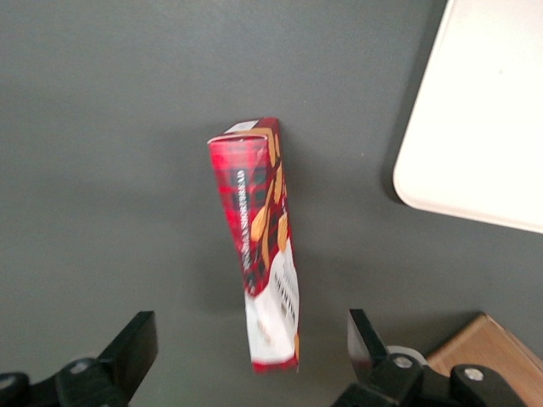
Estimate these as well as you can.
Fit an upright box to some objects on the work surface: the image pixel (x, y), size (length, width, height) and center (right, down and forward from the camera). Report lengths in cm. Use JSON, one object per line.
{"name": "red snack box", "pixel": [246, 159], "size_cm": [20.2, 4.5, 11.0], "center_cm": [-0.4, 3.1, 29.2]}

